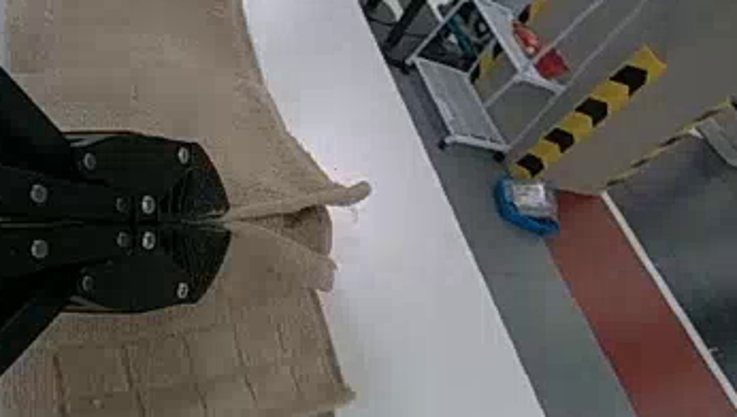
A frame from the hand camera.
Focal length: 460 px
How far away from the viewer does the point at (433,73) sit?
The depth is 234.8 centimeters.
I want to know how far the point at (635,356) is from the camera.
194.7 centimeters.
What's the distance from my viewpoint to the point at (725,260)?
Around 326.5 centimeters.
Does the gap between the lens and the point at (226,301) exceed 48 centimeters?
no
